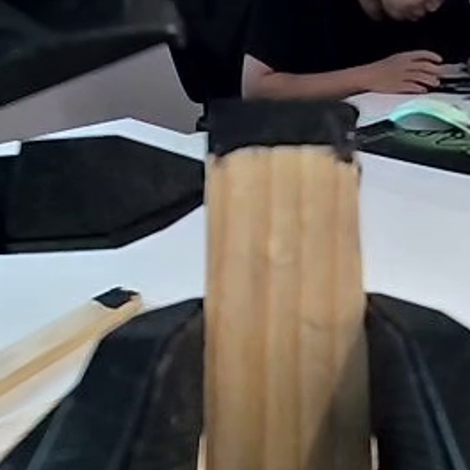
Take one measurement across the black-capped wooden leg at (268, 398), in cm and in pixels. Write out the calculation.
Physical span ≈ 2.6 cm
Endpoints: (205, 398), (367, 398)
Span in pixels = 367 - 205 = 162 px
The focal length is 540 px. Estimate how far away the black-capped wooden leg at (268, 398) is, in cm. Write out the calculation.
Distance = focal length * physical span / span in pixels = 540 * 2.6 / 162 = 8.7 cm
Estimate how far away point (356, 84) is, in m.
0.983
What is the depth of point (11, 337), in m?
0.352
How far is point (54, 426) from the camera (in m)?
0.062
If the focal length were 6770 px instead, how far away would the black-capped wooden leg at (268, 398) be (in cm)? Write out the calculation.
Distance = focal length * physical span / span in pixels = 6770 * 2.6 / 162 = 108.7 cm
